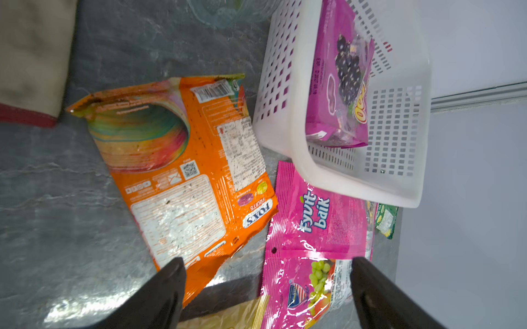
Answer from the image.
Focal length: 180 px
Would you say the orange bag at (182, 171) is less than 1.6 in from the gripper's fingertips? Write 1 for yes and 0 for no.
0
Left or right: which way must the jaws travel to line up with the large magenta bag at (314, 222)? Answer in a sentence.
Relative to the gripper, the large magenta bag at (314, 222) is on the right.
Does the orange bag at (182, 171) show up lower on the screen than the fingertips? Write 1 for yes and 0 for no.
0.
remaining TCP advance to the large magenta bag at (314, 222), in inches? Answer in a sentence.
Projected onto the approach axis, the distance from the fingertips to the large magenta bag at (314, 222) comes to 5 in.
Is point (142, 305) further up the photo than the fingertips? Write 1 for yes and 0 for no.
0.
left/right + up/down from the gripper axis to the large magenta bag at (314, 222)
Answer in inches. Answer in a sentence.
To center the large magenta bag at (314, 222) on the tool axis, the gripper moves 3 in right and 4 in down.
